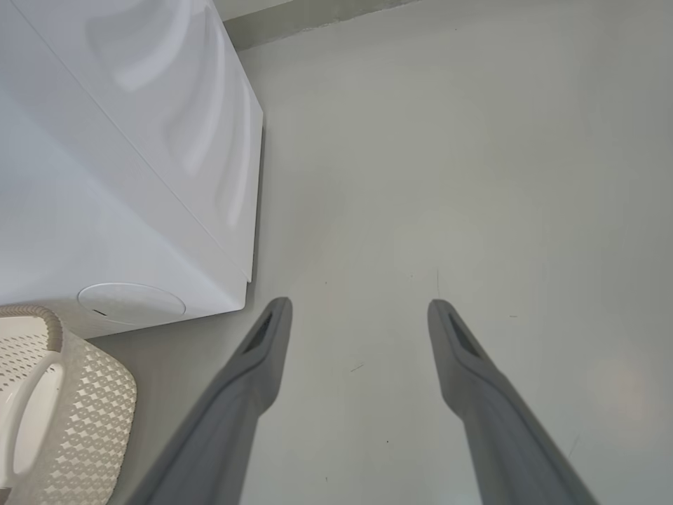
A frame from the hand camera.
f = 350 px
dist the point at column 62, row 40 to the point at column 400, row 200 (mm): 361
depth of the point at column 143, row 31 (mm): 314
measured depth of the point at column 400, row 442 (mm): 296
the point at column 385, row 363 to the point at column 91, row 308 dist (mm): 321
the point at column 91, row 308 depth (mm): 373
